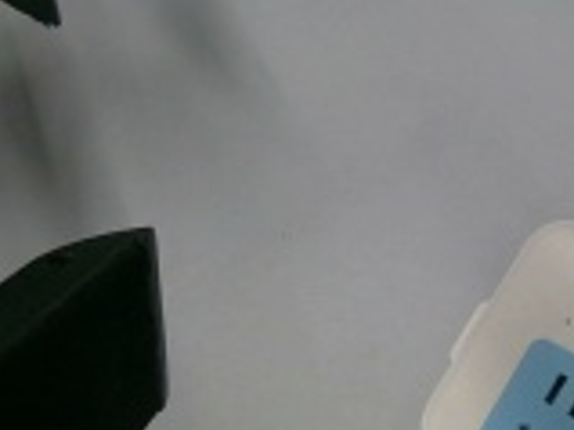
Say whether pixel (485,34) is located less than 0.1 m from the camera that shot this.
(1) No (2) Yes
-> (1) No
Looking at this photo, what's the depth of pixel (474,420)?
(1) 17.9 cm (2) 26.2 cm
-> (1) 17.9 cm
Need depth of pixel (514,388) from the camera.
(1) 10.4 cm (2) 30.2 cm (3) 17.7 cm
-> (3) 17.7 cm
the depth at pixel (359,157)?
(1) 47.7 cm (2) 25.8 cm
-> (2) 25.8 cm
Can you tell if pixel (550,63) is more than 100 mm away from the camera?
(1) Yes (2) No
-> (1) Yes
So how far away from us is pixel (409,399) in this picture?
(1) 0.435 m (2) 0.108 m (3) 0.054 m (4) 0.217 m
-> (4) 0.217 m
